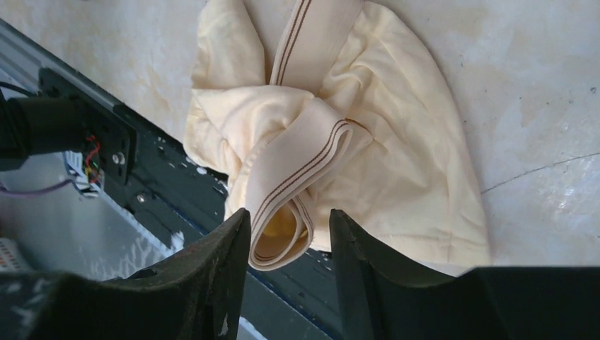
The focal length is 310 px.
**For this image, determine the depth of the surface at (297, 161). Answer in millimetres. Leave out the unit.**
175

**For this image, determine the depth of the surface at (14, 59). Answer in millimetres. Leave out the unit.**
444

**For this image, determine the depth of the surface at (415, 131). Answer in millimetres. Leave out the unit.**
182

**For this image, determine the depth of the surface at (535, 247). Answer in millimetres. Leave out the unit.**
167

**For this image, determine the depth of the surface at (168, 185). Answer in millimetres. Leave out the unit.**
316

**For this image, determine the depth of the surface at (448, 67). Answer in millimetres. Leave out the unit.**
169

